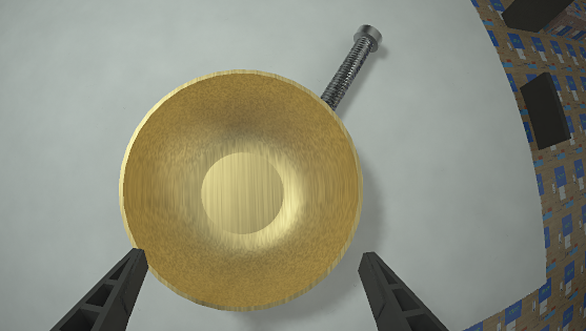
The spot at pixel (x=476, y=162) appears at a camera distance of 0.252 metres.
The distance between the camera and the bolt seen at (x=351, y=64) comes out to 0.233 metres.
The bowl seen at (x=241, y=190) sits 0.218 metres from the camera.
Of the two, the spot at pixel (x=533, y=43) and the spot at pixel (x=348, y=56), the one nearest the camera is the spot at pixel (x=348, y=56).
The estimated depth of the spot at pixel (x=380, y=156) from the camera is 0.241 metres.
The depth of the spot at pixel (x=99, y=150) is 0.214 metres.
